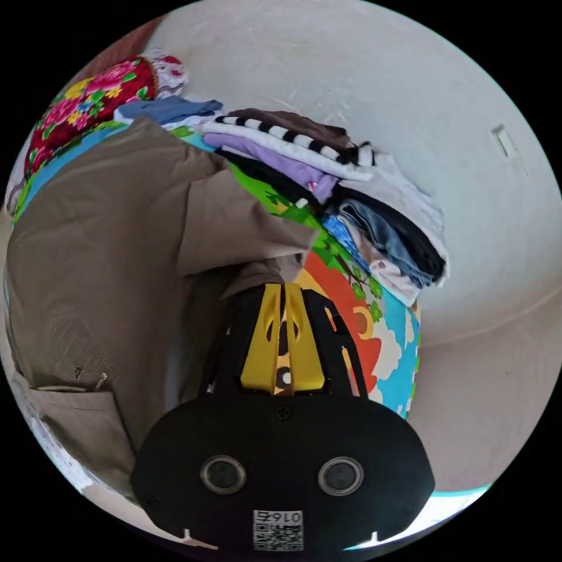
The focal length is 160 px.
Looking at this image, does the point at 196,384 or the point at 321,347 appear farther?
the point at 196,384

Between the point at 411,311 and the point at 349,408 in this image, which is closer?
the point at 349,408

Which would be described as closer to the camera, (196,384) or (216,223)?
(196,384)

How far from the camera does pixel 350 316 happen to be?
1.128ft

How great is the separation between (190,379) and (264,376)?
0.619 feet

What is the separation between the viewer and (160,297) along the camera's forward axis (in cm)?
20.2

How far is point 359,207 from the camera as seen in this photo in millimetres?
322

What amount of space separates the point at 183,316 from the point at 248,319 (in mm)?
177

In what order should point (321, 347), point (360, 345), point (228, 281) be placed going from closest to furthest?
point (321, 347)
point (228, 281)
point (360, 345)

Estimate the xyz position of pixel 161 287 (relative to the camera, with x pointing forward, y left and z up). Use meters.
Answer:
(0.208, 0.180, -0.002)

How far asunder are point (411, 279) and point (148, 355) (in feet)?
2.027

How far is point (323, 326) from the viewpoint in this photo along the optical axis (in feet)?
0.269

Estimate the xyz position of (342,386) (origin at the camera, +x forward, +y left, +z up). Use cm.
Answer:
(5.7, -2.4, -4.0)

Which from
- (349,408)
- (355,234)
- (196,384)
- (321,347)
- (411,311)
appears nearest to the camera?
(349,408)

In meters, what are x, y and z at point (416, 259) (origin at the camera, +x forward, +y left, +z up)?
(0.335, -0.342, 0.069)

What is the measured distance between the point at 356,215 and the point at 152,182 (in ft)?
1.550

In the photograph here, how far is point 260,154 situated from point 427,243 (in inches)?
18.13

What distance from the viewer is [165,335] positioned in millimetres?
188

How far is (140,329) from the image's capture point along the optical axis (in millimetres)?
174

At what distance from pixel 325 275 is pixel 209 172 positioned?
0.370 meters

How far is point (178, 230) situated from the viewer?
0.248 metres

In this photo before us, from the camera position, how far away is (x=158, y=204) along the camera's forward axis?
24.5cm

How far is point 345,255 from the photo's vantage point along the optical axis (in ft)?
1.415
